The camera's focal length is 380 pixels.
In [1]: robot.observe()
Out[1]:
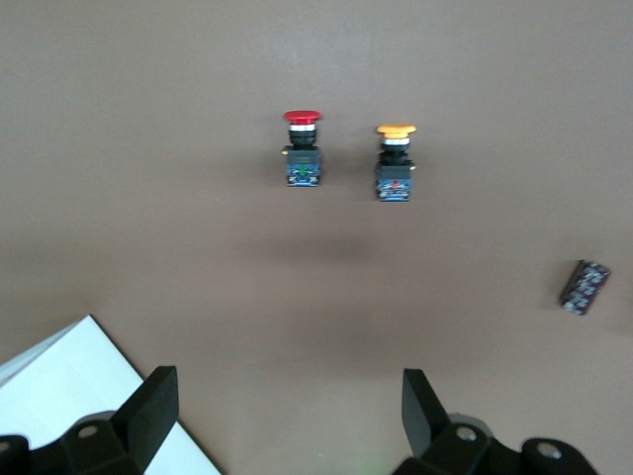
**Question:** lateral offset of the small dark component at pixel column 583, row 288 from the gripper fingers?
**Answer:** 32.5 cm right

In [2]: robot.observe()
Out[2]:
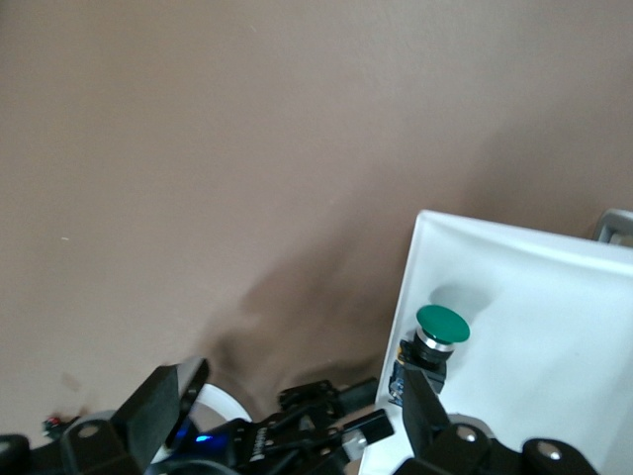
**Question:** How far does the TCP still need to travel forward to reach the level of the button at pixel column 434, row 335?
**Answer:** around 9.4 cm

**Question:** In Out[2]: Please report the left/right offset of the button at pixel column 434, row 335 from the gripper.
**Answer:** 9.1 cm right

